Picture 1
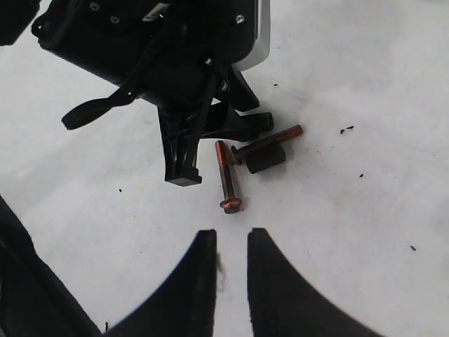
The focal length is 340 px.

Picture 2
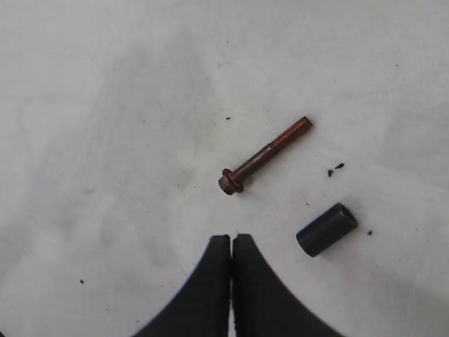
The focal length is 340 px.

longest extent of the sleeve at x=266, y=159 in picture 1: 0.036 metres
